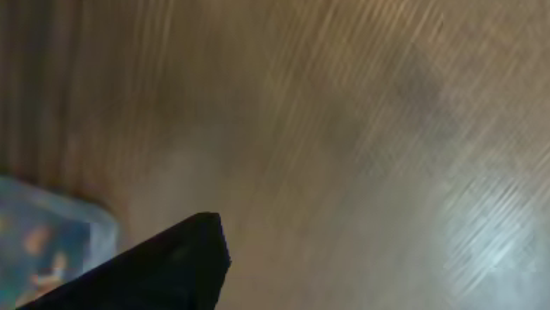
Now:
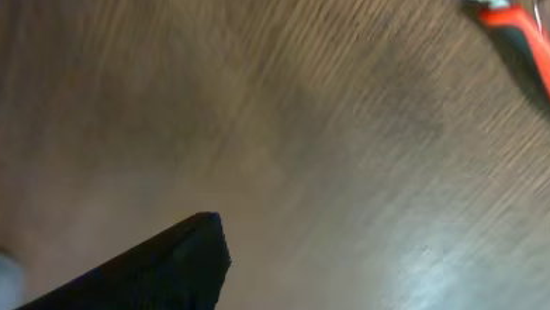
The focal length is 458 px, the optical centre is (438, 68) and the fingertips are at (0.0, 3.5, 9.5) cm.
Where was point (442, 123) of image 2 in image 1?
[528, 47]
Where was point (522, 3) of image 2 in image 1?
out of view
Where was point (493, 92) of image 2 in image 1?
out of view
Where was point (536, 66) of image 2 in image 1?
out of view
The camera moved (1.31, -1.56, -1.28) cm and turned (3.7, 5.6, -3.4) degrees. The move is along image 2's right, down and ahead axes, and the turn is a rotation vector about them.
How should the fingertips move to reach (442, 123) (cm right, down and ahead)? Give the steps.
Same point in image 1: (528, 47)
Lens distortion: small
Corrected for the turn = (528, 47) rotated by (-3.7, -5.6, 3.4) degrees = (482, 81)
Disparity in y = 81 - 123 = -42 px
Pixels from centre = 81 - 68 = 13 px
Depth = (focal length * move down - pixels from centre * move ahead) / disparity = (458 * (-1.56) - 13 * (-1.28)) / (-42) = (-714.48 - (-16.64)) / (-42) = -697.84 / (-42) = 16.6 cm
Right of the camera = (x - centre x) * depth / focal length = (442 - 438) * 16.6 / 458 = 0.1 cm
Down from the camera = (y - centre y) * depth / focal length = (123 - 68) * 16.6 / 458 = 2.0 cm
Offset = (right, down, depth) - fingertips = (0.1, 2.0, 16.6) - (0.0, 3.5, 9.5) = (0.1, -1.5, 7.1) cm
Between the fingers? no
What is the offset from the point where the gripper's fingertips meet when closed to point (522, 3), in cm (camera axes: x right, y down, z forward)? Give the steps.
Same point in image 1: out of view, so can't triangulate
Depth ~ 13.3 cm
Right of the camera = (x - centre x) * depth / focal length = (522 - 438) * 13.3 / 458 = 2.4 cm
Down from the camera = (y - centre y) * depth / focal length = (3 - 68) * 13.3 / 458 = -1.9 cm
Offset = (right, down, depth) - fingertips = (2.4, -1.9, 13.3) - (0.0, 3.5, 9.5) = (2.4, -5.4, 3.8) cm
Between the fingers? no
